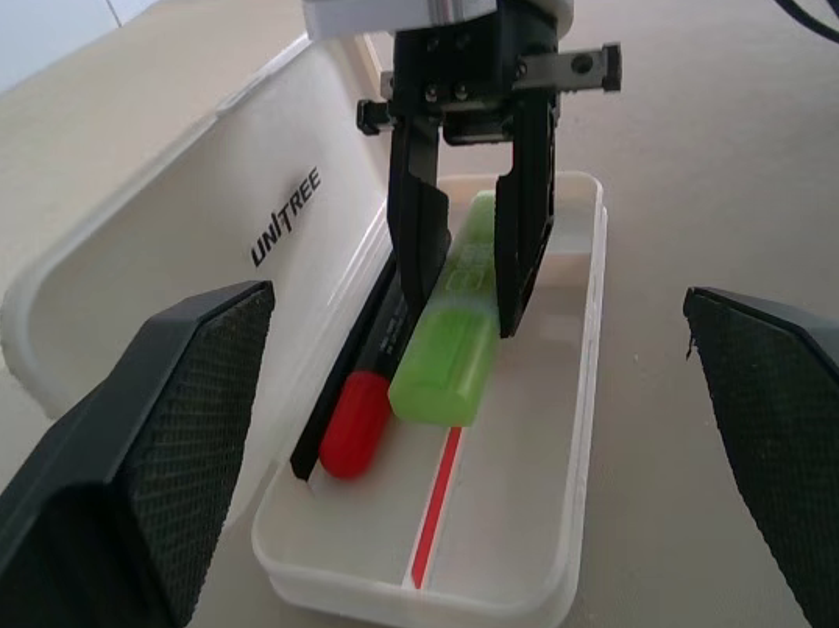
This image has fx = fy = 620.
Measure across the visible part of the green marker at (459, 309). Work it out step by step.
Actual span ≈ 2.4 cm
Opposite edges: (429, 299), (497, 322)
Apparent span = √((497 - 429)² + (322 - 299)²) = 72 px
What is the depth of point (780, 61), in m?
0.35
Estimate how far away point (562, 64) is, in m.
0.17
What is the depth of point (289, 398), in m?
0.20
